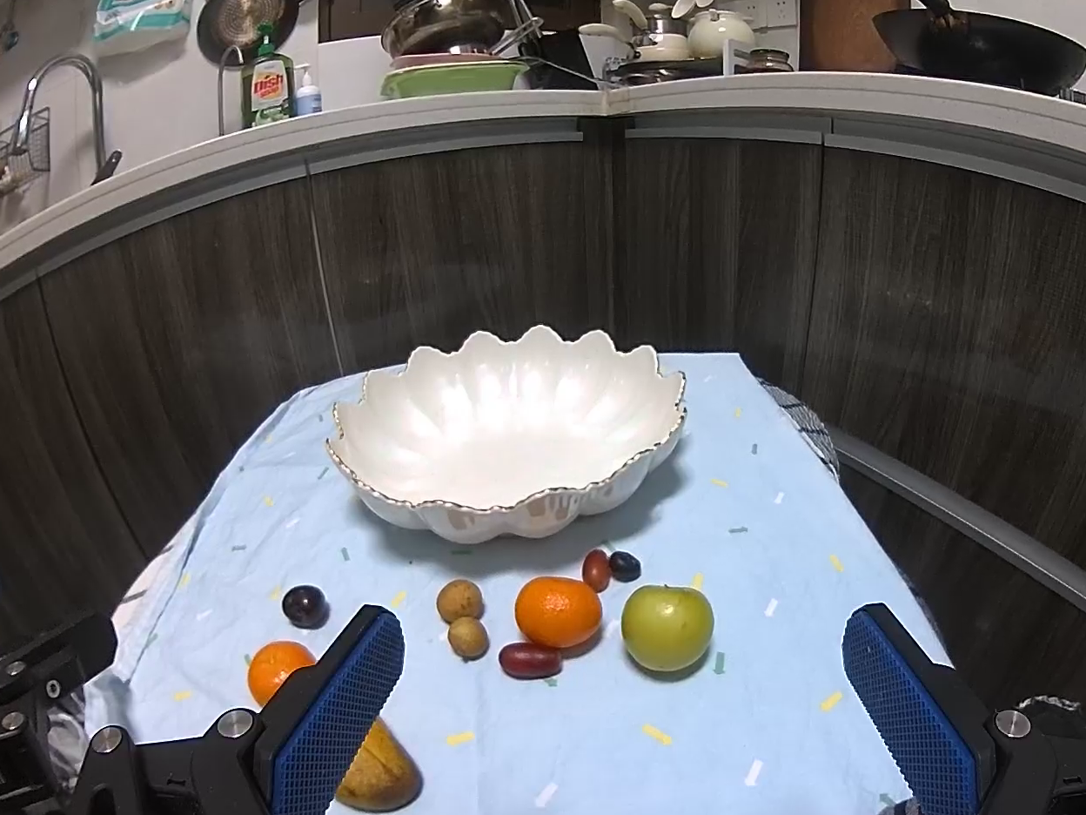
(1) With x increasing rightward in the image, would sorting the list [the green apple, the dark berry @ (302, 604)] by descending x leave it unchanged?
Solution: Yes.
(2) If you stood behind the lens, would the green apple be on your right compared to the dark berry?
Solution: Yes.
